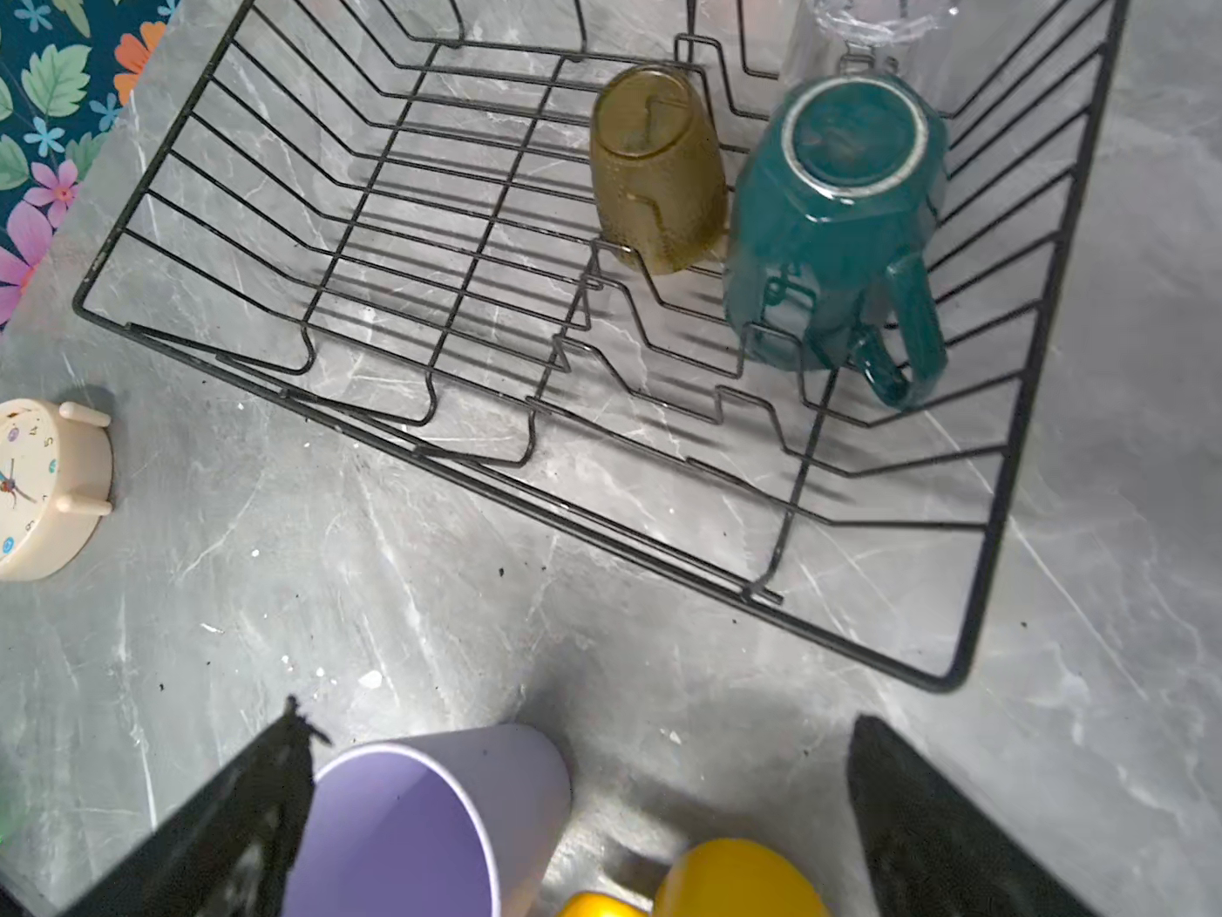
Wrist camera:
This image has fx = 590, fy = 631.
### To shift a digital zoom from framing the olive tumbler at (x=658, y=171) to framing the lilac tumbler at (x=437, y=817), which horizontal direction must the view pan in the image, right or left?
left

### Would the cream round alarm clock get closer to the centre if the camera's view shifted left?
yes

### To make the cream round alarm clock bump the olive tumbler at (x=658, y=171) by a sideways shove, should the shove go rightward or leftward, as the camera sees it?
rightward

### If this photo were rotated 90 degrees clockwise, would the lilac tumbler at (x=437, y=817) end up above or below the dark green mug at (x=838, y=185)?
above

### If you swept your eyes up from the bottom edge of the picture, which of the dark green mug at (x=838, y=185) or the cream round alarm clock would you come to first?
the cream round alarm clock

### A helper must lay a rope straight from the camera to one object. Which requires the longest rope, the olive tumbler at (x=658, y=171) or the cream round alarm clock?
the cream round alarm clock

